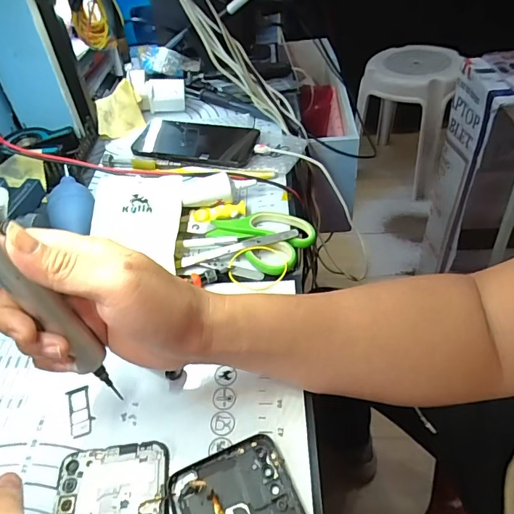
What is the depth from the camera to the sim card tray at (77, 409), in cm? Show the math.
Edge pixels: (77, 388), (83, 436)
Actual span across the line of sight ≈ 3.6 cm
Apparent span = sqrt((83 - 77)^2 + (436 - 388)^2) = 48 px
Focal length ≈ 420 px
Distance from the camera = focal length * actual span / apparent span = 420 * 3.6 / 48 = 31.5 cm
